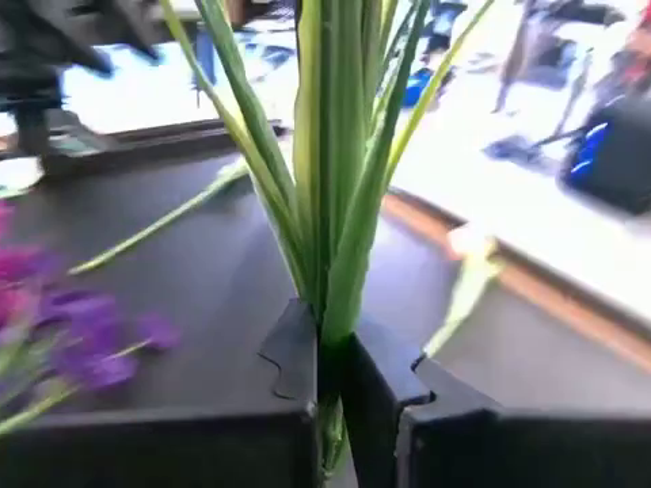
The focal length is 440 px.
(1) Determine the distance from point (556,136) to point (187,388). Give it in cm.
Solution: 375.1 cm.
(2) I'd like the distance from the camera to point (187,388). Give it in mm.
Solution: 305 mm.
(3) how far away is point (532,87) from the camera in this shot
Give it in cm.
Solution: 354.5 cm.
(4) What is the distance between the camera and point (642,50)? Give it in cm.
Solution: 282.4 cm.
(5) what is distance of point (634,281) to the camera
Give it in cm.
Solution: 216.8 cm.
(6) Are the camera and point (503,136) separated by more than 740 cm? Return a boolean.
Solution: False
